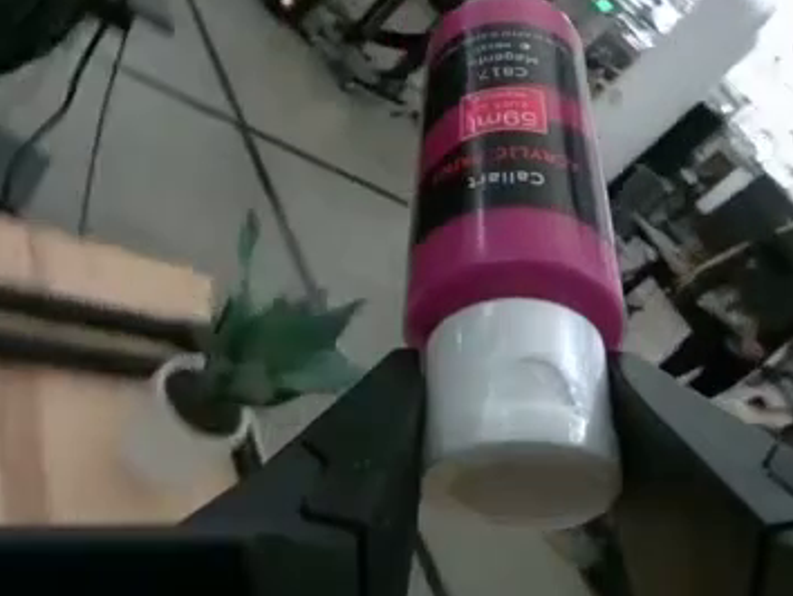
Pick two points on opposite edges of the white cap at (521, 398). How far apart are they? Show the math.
Actual size ≈ 3.0 cm
Opposite edges: (521, 299), (521, 525)
Apparent size = 525 − 299 = 226 px
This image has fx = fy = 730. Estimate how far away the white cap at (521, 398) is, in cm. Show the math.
Depth = focal length × actual size ÷ apparent size = 730 × 3.0 ÷ 226 = 9.7 cm
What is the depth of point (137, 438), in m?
0.64
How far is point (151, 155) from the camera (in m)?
2.86
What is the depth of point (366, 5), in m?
5.08
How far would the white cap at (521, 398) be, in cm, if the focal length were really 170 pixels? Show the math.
Depth = focal length × actual size ÷ apparent size = 170 × 3.0 ÷ 226 = 2.3 cm
